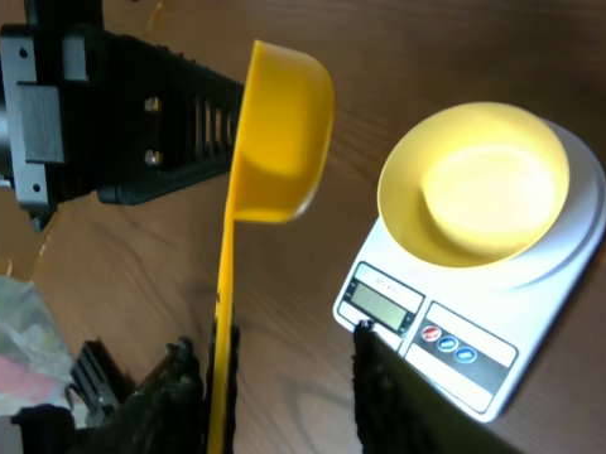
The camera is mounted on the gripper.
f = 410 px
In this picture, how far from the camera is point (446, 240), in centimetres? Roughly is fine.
32 centimetres
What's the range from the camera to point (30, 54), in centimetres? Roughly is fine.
12 centimetres
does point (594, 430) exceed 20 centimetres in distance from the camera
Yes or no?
yes
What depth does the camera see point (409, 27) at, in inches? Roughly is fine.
18 inches
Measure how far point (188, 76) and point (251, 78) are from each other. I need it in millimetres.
41 millimetres
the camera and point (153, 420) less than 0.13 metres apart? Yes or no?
yes
